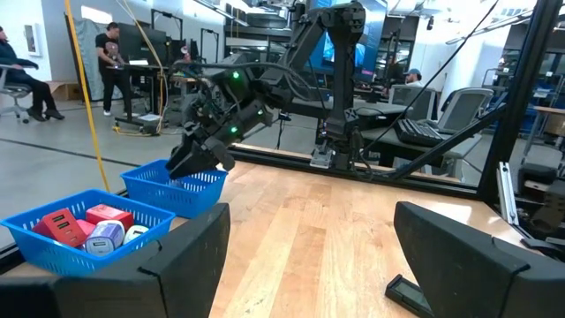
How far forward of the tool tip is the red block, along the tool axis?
22.4 cm.
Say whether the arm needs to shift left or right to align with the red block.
Left.
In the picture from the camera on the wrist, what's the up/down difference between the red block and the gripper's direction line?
Down: 13.4 cm.
